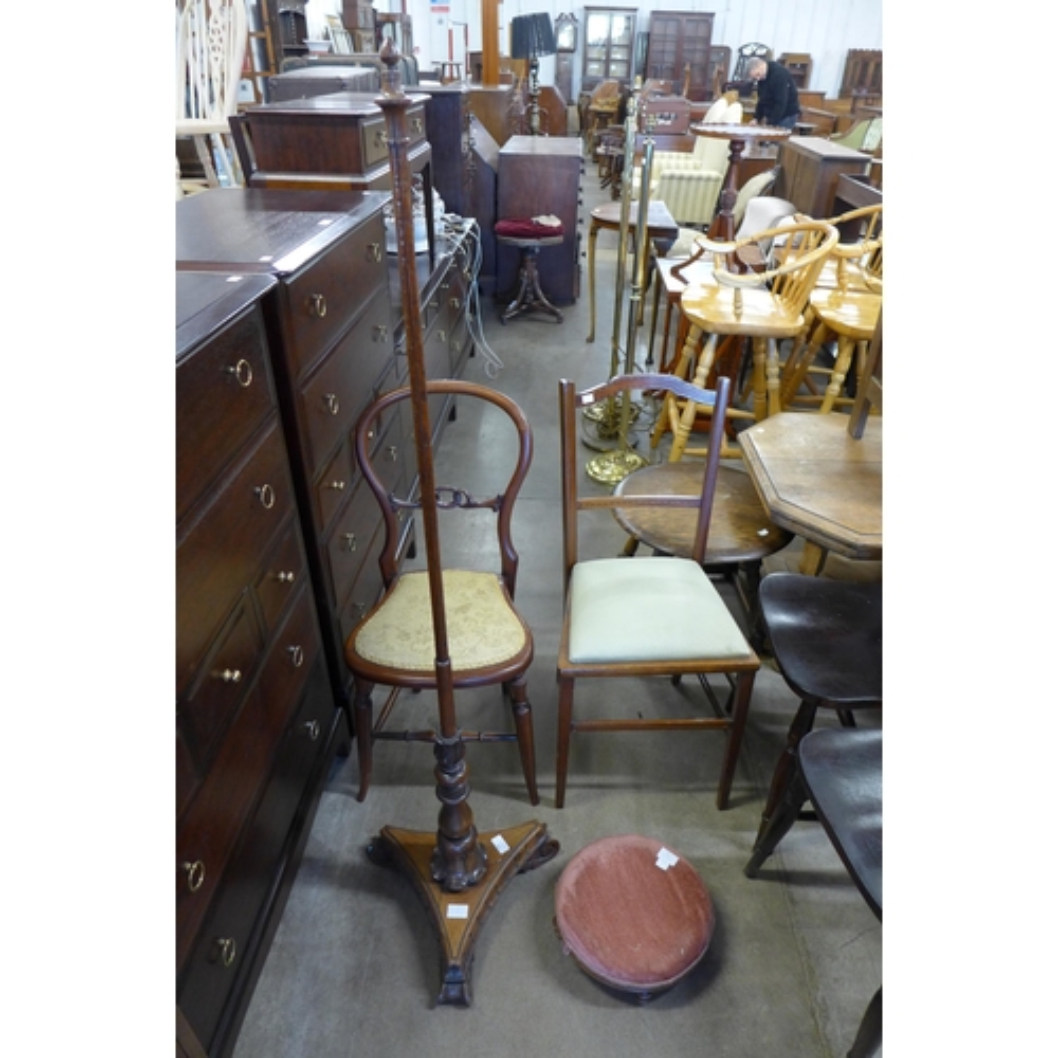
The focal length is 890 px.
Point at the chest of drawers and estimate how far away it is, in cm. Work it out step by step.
Pixel: (240, 654)
Edges: (233, 280), (233, 1042)
Size in the image = 1042 − 280 = 762 px
True size ≈ 105.0 cm
Depth = focal length × true size / size in the image = 890 × 105.0 / 762 = 122.6 cm
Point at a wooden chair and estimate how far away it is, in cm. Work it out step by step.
Pixel: (644, 595)
Edges: (618, 375), (720, 807)
Size in the image = √((720 − 618)² + (807 − 375)²) = 444 px
True size ≈ 76.7 cm
Depth = focal length × true size / size in the image = 890 × 76.7 / 444 = 153.7 cm
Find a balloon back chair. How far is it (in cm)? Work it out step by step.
Pixel: (464, 595)
Edges: (434, 739), (443, 379)
Size in the image = √((443 − 434)² + (739 − 379)²) = 360 px
True size ≈ 61.7 cm
Depth = focal length × true size / size in the image = 890 × 61.7 / 360 = 152.5 cm
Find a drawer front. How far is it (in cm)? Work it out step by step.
Pixel: (254, 866)
Edges: (195, 1031), (322, 667)
Size in the image = √((322 − 195)² + (1031 − 667)²) = 386 px
True size ≈ 56.8 cm
Depth = focal length × true size / size in the image = 890 × 56.8 / 386 = 131.0 cm
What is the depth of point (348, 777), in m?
1.716
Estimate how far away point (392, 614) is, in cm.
154.5
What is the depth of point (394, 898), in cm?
151.0
